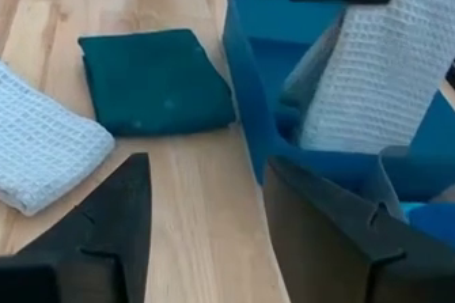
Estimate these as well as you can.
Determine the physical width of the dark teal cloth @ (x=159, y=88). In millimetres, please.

127mm

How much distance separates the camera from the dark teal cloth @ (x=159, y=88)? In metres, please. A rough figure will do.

0.41m

